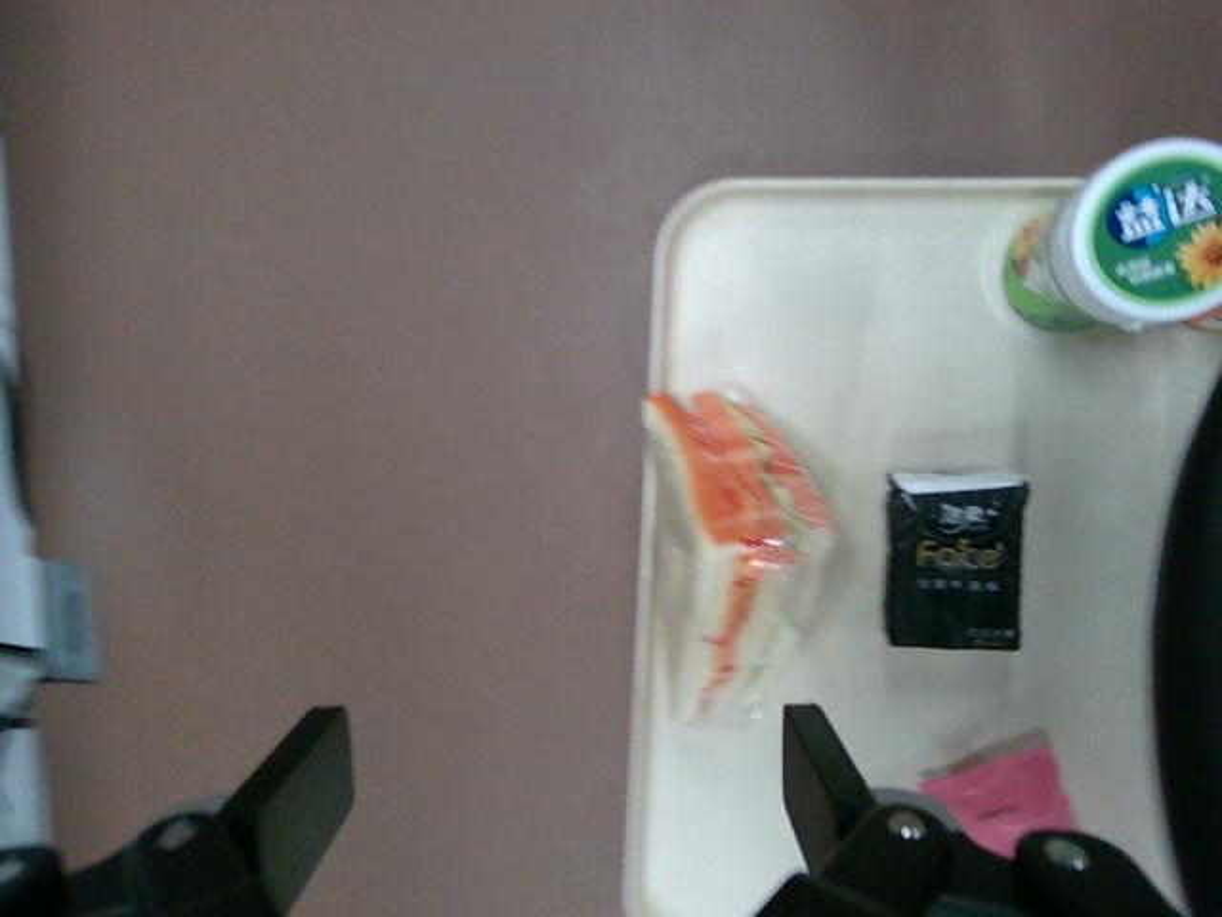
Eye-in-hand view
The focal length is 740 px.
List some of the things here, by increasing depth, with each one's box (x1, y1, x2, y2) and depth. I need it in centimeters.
1. wrapped sandwich: [643, 392, 834, 720]; 24.0 cm
2. black snack packet: [884, 472, 1029, 650]; 29.9 cm
3. pink packet: [920, 745, 1077, 858]; 31.5 cm
4. white tray: [624, 180, 1222, 917]; 32.2 cm

